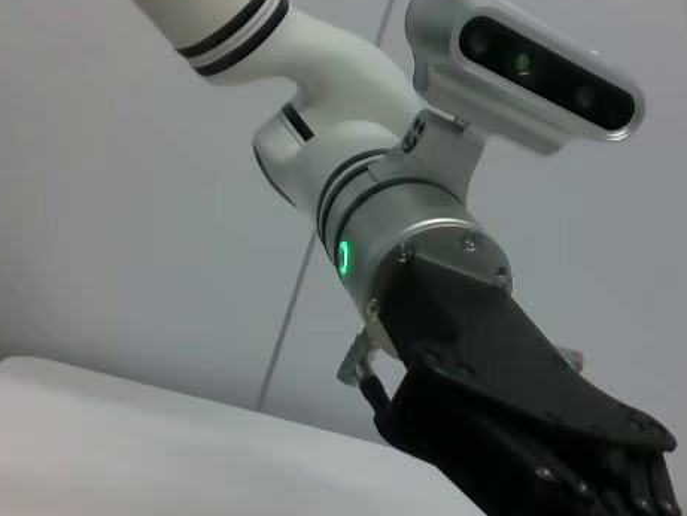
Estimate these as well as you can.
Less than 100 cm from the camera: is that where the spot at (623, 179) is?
Yes.
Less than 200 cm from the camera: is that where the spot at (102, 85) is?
Yes.
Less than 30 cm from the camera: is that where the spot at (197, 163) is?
No.
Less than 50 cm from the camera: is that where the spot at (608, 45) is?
No.
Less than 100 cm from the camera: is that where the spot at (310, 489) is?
Yes.
